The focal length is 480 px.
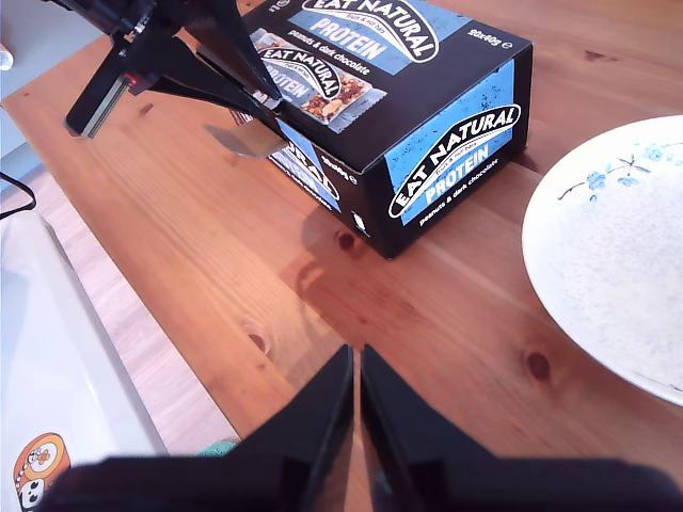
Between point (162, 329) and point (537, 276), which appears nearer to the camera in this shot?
point (537, 276)

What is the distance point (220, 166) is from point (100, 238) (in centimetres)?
12.6

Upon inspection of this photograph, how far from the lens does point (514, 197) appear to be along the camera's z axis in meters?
0.347

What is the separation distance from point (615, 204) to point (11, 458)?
415 mm

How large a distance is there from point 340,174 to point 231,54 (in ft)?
0.349

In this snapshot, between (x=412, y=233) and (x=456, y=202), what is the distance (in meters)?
0.042

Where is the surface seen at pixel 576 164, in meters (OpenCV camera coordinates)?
(0.145, -0.060, 0.308)

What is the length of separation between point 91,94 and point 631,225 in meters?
0.325

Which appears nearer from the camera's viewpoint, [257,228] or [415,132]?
[415,132]

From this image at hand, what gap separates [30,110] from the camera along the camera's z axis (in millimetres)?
641

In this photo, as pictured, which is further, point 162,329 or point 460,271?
point 162,329

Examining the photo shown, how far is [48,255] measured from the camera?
422 mm

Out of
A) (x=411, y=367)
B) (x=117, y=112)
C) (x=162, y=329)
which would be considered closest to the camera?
(x=411, y=367)

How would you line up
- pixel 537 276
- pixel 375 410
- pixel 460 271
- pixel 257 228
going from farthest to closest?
pixel 257 228, pixel 460 271, pixel 537 276, pixel 375 410

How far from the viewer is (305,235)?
379 millimetres

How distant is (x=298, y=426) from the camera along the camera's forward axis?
0.088 metres

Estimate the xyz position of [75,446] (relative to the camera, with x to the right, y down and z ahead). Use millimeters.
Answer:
(-168, 115, 297)

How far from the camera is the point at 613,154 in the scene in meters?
0.313

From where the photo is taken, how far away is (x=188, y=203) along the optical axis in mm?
439

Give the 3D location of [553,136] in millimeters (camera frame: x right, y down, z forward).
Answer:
(157, -94, 372)

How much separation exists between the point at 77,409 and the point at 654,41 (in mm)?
522

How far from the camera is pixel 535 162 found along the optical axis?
0.362 metres

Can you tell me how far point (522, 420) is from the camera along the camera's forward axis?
26.0 centimetres
